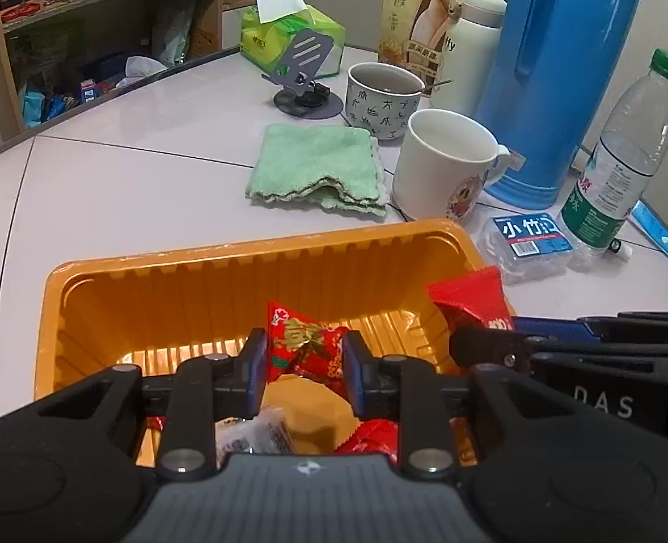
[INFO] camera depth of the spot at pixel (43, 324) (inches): 7
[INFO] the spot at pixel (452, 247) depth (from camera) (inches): 11
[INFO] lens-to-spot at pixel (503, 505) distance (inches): 2
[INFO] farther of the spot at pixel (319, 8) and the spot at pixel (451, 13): spot at pixel (319, 8)
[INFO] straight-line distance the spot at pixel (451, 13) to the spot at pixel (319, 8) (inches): 34
